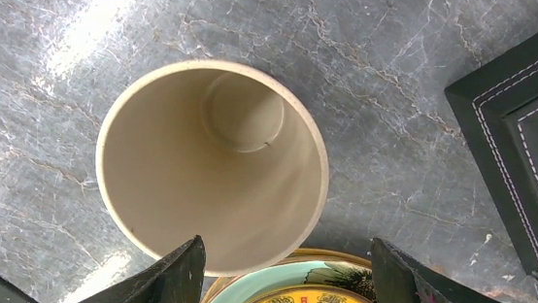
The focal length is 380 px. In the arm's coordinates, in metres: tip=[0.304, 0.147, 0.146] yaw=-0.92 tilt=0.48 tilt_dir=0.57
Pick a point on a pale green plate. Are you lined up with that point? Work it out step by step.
Pale green plate: at (271, 278)
Spot straight below the gripper: (286, 234)
Error right in the picture ≈ -0.009 m
Error up in the picture ≈ -0.084 m
Picture right, in the arm's axes = (cos(yaw), sin(yaw)) = (cos(-0.92), sin(-0.92)) = (0.606, -0.796)
Picture up, in the arm's axes = (-sin(yaw), cos(yaw)) = (0.796, 0.606)
Move = error right · picture right + error up · picture up = -0.009 · (0.606, -0.796) + (-0.084) · (0.796, 0.606) = (-0.072, -0.044) m
Goal = tip + move = (0.304, 0.147) + (-0.072, -0.044) = (0.232, 0.103) m
Length of the move = √((-0.072)² + (-0.044)²) = 0.084 m
Lined up (within 0.02 m)? 0.084 ≥ 0.02, so no
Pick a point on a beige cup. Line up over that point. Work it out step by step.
Beige cup: at (211, 151)
Spot straight below the gripper: (286, 234)
Error right in the picture ≈ -0.046 m
Error up in the picture ≈ 0.010 m
Picture right, in the arm's axes = (cos(yaw), sin(yaw)) = (cos(-0.92), sin(-0.92)) = (0.606, -0.796)
Picture up, in the arm's axes = (-sin(yaw), cos(yaw)) = (0.796, 0.606)
Move = error right · picture right + error up · picture up = -0.046 · (0.606, -0.796) + 0.010 · (0.796, 0.606) = (-0.020, 0.043) m
Goal = tip + move = (0.304, 0.147) + (-0.020, 0.043) = (0.284, 0.190) m
Length of the move = √((-0.020)² + 0.043²) = 0.047 m
Lined up before moving (within 0.02 m)? 0.047 ≥ 0.02, so no
